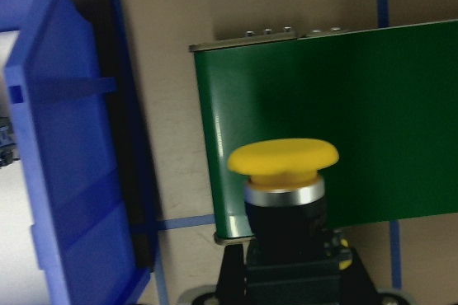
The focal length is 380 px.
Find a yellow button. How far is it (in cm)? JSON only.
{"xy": [279, 162], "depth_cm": 14.3}
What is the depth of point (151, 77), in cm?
35.3
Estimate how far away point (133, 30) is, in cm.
34.5
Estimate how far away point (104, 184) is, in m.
0.330
